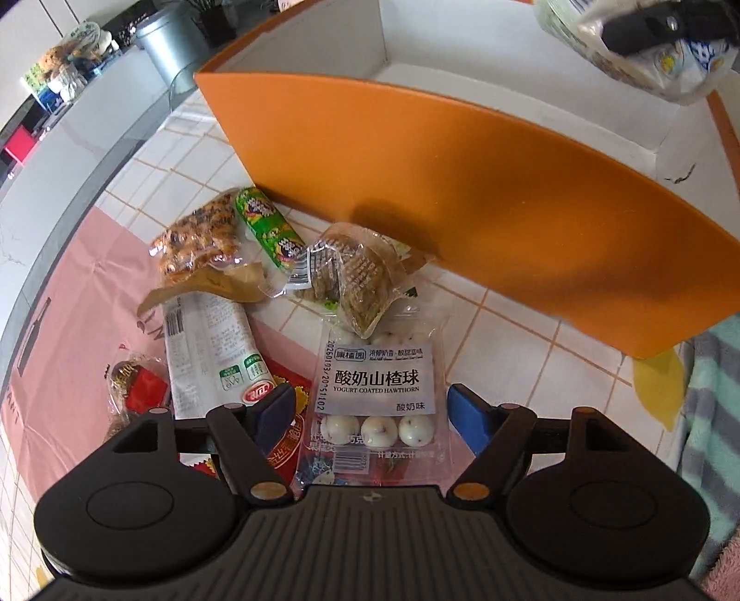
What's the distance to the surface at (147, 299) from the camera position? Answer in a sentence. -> Measured from the camera, the surface at (147, 299) is 19.7 centimetres away.
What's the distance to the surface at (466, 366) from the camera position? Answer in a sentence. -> The camera's distance to the surface at (466, 366) comes out to 18.1 centimetres.
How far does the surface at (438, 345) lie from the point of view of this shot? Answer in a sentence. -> The photo places the surface at (438, 345) at a depth of 18.0 centimetres.
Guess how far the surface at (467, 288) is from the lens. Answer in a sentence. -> Judging by eye, the surface at (467, 288) is 19.7 centimetres from the camera.
